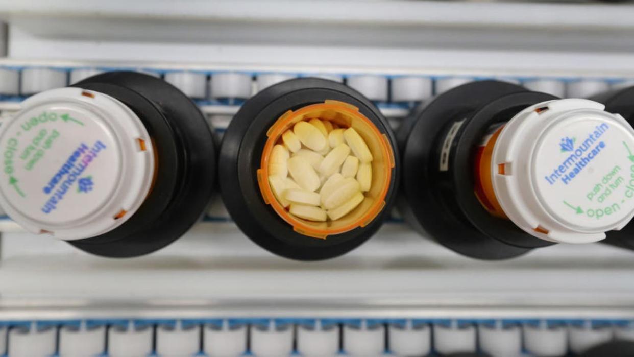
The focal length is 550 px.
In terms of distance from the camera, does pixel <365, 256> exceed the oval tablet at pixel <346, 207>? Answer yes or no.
yes
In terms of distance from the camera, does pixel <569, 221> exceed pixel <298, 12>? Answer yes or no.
no
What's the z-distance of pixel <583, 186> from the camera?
206 mm
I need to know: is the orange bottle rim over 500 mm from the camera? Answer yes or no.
no
